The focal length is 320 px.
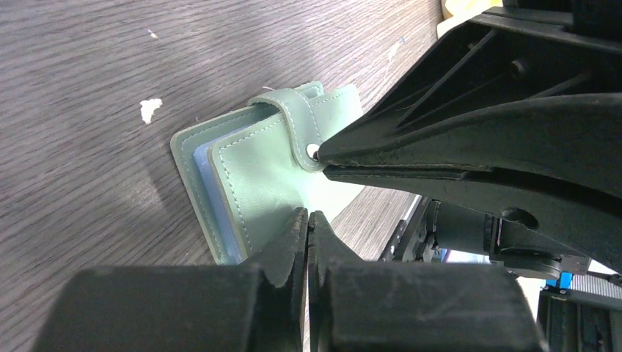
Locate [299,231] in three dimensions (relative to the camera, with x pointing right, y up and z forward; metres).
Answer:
(-0.004, -0.018, 0.110)

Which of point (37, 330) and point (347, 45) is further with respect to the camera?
point (347, 45)

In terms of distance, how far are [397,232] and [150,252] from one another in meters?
0.244

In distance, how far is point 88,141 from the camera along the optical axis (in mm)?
101

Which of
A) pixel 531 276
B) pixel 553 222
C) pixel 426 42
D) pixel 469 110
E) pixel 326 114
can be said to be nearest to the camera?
pixel 553 222

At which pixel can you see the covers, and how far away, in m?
[260, 177], 0.126 m

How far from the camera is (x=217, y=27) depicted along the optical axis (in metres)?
0.137

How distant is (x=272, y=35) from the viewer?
16.4 cm

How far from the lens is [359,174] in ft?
0.414

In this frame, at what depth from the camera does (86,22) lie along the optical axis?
9.9 centimetres

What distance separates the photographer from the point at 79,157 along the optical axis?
0.325ft

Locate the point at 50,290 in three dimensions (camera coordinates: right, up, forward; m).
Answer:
(-0.079, -0.034, 0.095)

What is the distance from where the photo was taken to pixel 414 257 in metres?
0.327

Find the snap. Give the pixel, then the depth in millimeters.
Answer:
(312, 152), 147 millimeters

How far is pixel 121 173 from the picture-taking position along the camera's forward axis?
109 millimetres

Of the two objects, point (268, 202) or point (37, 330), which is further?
point (268, 202)

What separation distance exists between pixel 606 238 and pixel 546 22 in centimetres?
6.0

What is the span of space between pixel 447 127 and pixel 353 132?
52 millimetres

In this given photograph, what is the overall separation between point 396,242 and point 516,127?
252 millimetres
